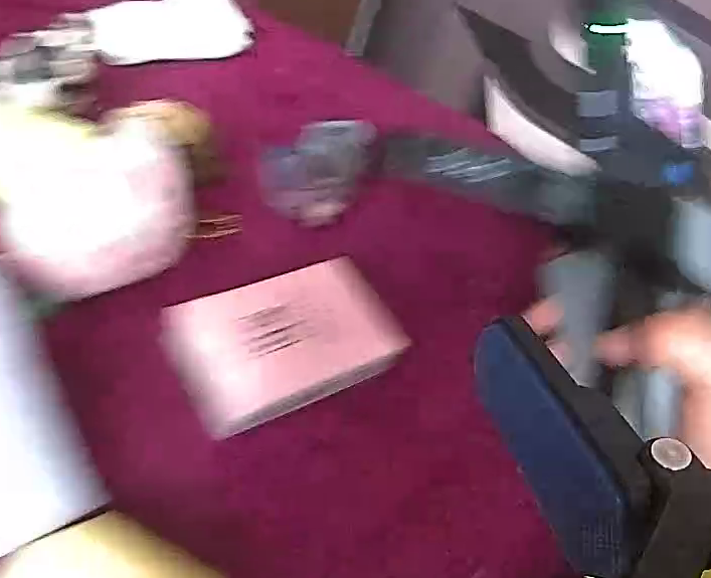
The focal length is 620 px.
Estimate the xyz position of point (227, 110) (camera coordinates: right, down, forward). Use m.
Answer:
(-0.074, -0.104, 0.344)

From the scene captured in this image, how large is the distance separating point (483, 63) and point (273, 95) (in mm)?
377

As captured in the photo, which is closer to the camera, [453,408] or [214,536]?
[214,536]

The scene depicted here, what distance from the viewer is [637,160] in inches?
8.12

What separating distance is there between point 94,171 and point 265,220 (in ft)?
0.34

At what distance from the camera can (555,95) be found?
0.64 meters

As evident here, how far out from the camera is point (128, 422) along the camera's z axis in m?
0.21

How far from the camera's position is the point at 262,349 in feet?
0.73

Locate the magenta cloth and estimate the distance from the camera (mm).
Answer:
(378,501), 226 mm

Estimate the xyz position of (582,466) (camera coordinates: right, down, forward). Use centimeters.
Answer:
(3.3, 2.7, 8.3)

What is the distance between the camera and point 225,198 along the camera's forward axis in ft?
0.98

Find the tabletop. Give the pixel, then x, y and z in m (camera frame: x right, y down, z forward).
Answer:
(427, 501), at (0.031, 0.083, 0.233)

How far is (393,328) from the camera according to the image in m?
0.28

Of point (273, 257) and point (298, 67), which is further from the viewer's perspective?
point (298, 67)

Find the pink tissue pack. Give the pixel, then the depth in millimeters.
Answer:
[286,343], 226 millimeters

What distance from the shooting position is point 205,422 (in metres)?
0.22

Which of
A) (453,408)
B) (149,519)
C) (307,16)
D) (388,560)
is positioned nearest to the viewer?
(149,519)

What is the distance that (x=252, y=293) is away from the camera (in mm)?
237

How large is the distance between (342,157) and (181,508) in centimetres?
18.2

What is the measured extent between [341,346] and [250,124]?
0.551ft
